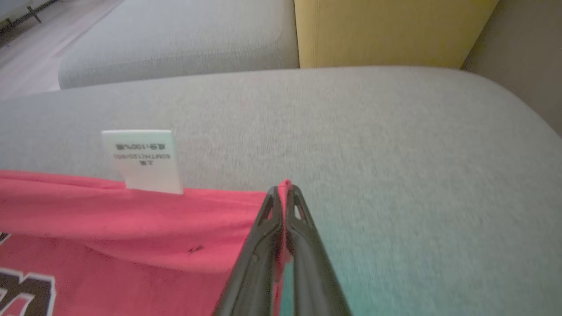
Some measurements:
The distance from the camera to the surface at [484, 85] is 27.1 cm.
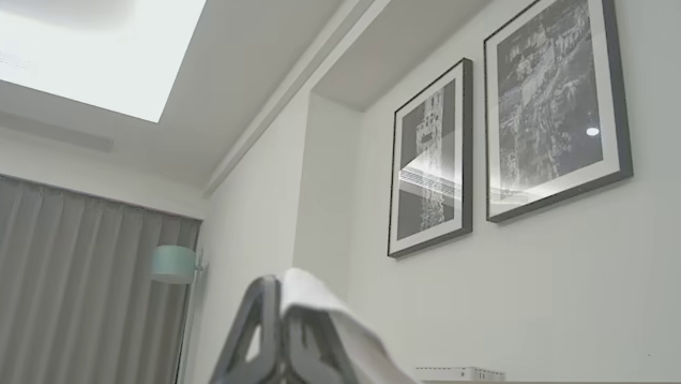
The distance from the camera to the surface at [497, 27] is 179.0 cm.
